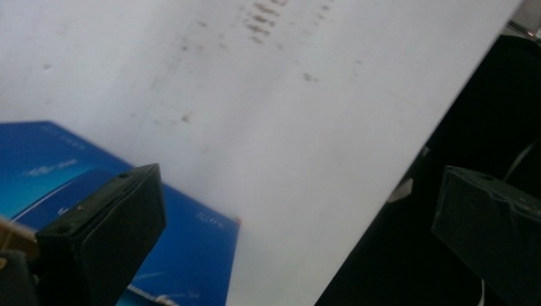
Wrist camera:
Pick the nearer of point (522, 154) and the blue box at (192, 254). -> The blue box at (192, 254).
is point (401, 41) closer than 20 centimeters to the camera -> No.
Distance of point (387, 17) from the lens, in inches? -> Approx. 11.9 inches.
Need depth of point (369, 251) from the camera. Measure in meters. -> Approx. 0.373 meters.
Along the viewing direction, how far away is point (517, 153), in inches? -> Approx. 14.7 inches.
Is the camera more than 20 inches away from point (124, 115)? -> No.
